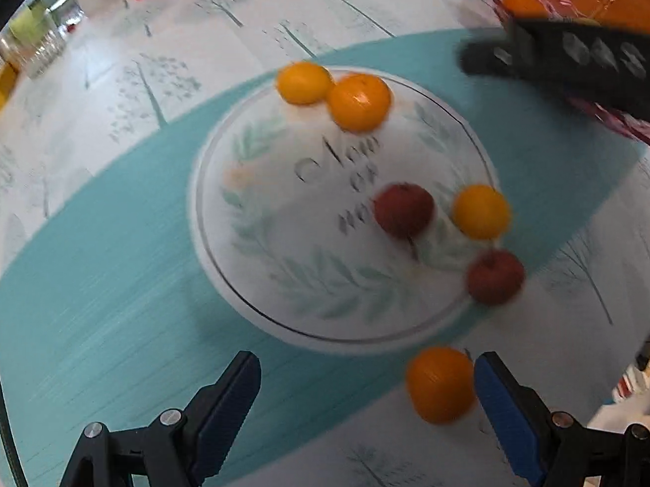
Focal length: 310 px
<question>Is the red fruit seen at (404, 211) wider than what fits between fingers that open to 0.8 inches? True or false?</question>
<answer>True.</answer>
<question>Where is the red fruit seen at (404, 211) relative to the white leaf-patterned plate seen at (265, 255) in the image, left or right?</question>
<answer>Right.</answer>
